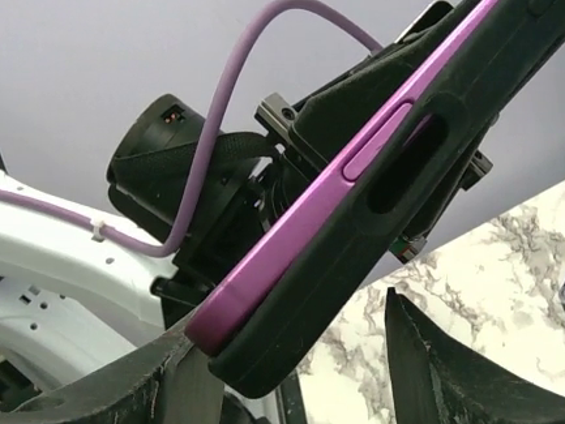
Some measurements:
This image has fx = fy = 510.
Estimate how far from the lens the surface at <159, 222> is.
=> about 0.274 m
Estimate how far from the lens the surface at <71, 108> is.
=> about 0.622 m
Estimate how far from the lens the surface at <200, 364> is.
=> about 0.114 m
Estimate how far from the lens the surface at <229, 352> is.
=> about 0.089 m
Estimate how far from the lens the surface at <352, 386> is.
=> about 0.591 m
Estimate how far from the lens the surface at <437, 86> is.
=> about 0.082 m
